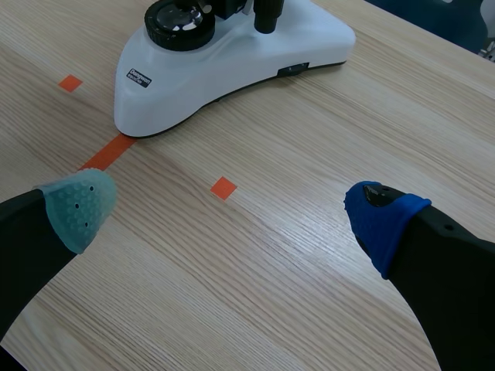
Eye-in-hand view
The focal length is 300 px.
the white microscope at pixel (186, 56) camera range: 27.6 cm
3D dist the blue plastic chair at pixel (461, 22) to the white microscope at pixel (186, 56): 56.9 cm
